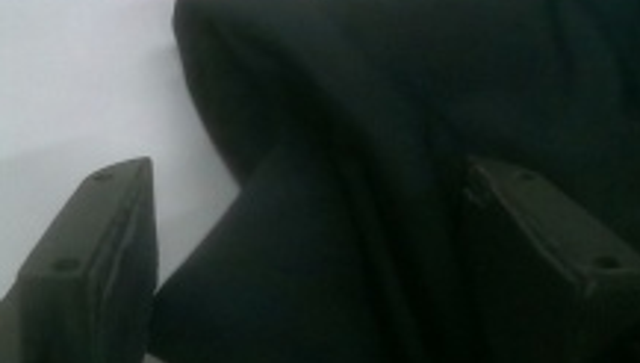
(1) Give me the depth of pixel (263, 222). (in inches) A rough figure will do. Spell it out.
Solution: Four inches
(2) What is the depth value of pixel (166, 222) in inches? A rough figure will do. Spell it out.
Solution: Five inches
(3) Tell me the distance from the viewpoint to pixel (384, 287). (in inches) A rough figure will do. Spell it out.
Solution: Four inches
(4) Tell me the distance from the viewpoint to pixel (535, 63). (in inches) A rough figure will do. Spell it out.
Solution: Five inches
